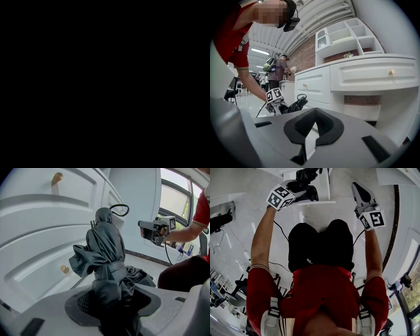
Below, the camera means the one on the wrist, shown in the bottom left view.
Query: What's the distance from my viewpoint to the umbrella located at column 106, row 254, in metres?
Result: Approx. 0.089 m
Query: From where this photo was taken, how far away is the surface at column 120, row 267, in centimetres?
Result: Approx. 8.5 cm
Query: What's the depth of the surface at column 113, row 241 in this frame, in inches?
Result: Approx. 3.7 in
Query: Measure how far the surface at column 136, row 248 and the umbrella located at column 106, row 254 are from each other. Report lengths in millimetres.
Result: Approx. 1136 mm
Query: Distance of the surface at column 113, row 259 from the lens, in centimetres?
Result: Approx. 8.7 cm
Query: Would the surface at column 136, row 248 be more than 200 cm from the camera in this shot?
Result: No
